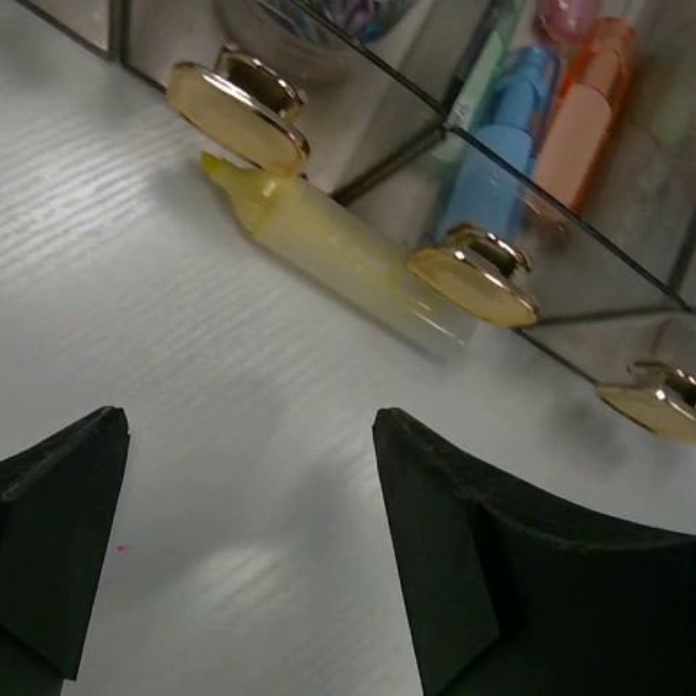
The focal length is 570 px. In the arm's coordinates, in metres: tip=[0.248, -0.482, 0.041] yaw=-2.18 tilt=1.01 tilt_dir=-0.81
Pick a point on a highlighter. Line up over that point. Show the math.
Highlighter: at (287, 216)
Going straight down, the gripper lands at: (232, 417)
Offset right in the image ~ 0.012 m
Offset up in the image ~ 0.057 m
Image right, in the arm's axes = (cos(yaw), sin(yaw)) = (cos(-2.18), sin(-2.18)) = (-0.572, -0.820)
Image up, in the arm's axes = (-sin(yaw), cos(yaw)) = (0.820, -0.572)
Move = offset right * image right + offset up * image up = 0.012 * (-0.572, -0.820) + 0.057 * (0.820, -0.572) = (0.040, -0.042) m
New position = tip + move = (0.248, -0.482) + (0.040, -0.042) = (0.288, -0.524) m
Length of the move = sqrt(0.040**2 + (-0.042)**2) = 0.058 m
Lined up before the move (within 0.02 m)? 0.058 >= 0.02, so no
